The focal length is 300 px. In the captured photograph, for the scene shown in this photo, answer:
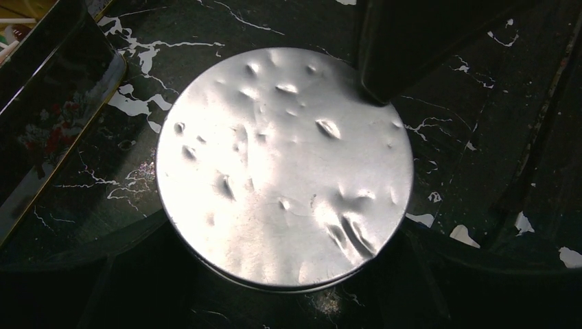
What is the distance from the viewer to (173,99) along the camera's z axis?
0.173 metres

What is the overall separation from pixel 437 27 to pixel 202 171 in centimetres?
7.7

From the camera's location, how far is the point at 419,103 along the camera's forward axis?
0.580 feet

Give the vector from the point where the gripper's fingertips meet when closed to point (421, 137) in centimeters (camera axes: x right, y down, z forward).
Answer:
(8.0, -3.5, 2.0)

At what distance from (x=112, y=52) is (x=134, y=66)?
1.8 centimetres

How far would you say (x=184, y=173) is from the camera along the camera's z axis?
89mm

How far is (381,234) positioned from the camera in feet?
0.279

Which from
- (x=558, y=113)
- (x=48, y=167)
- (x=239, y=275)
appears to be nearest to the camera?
(x=239, y=275)

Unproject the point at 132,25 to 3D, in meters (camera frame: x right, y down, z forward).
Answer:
(-0.099, -0.092, 0.190)

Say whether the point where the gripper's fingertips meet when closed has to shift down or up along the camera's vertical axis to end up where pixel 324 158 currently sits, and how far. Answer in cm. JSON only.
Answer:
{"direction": "up", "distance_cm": 2.0}

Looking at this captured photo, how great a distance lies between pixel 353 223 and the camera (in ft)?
0.281

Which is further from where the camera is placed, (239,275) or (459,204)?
(459,204)

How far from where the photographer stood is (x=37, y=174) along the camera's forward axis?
0.145m

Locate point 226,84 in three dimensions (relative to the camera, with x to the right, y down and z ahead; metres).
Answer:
(-0.020, -0.028, 0.101)

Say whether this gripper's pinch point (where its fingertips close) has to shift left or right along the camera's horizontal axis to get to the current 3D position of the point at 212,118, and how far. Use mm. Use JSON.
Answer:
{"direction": "left", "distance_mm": 21}

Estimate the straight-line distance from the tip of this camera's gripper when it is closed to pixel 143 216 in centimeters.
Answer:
7.0

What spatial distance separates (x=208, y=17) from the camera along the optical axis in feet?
0.636

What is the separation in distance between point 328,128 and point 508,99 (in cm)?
15.8

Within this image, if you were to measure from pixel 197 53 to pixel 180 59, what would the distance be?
1.1 cm

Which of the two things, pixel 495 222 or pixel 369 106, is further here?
pixel 495 222

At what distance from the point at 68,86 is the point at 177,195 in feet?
0.339

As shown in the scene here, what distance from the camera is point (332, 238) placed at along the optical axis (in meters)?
0.084

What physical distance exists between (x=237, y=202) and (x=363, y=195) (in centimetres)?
3.7

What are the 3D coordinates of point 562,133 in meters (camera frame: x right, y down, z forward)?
(0.168, -0.020, 0.178)

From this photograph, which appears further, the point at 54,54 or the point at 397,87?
the point at 54,54

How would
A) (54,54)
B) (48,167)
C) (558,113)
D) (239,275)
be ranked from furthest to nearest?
(558,113) → (48,167) → (54,54) → (239,275)

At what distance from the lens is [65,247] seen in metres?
0.143
